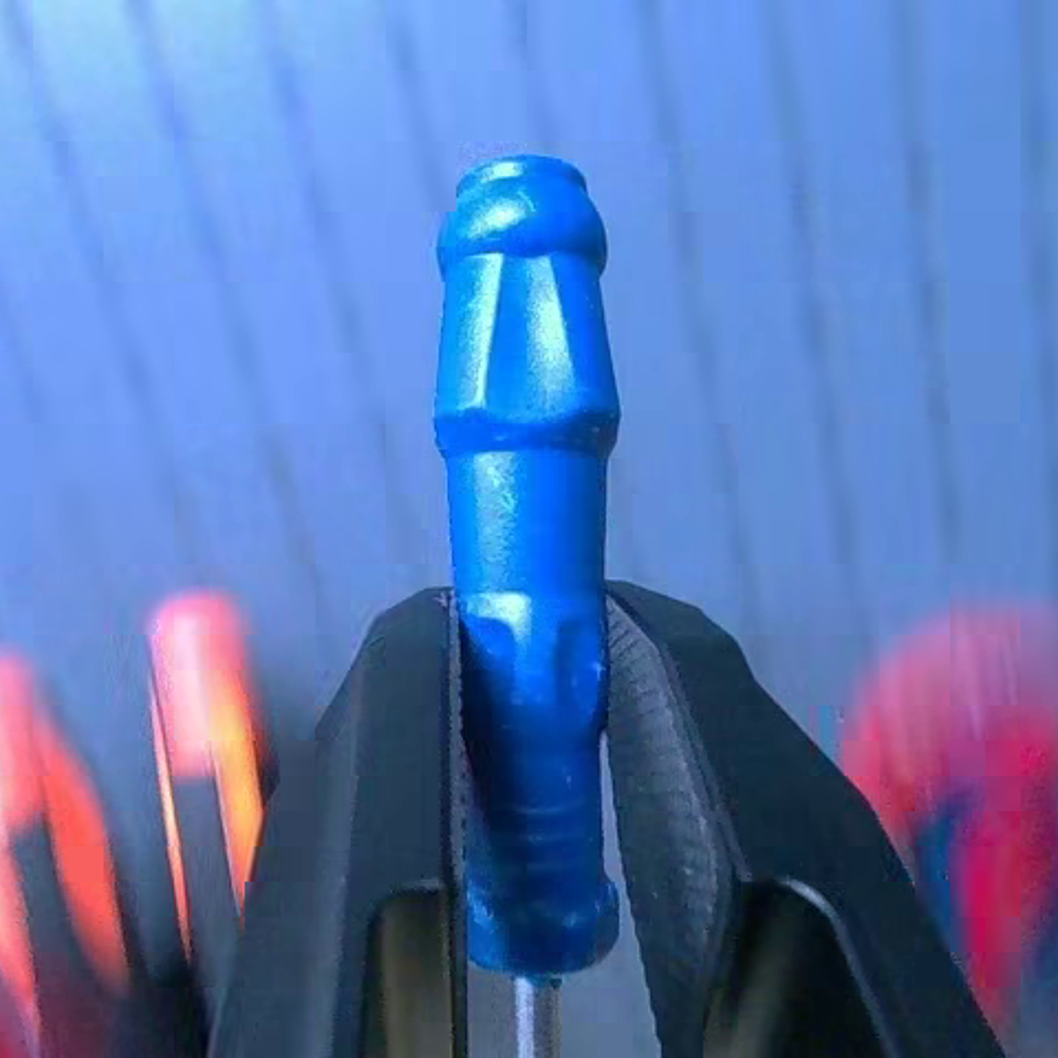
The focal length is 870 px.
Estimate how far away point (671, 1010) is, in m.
0.067
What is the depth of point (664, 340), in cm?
20.0
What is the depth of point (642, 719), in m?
0.081
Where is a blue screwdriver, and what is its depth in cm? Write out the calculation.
Pixel: (523, 554)
Edges: (526, 155), (526, 975)
Apparent span = 975 − 155 = 820 px
Actual span ≈ 9.0 cm
Distance = focal length × actual span ÷ apparent span = 870 × 9.0 ÷ 820 = 9.5 cm
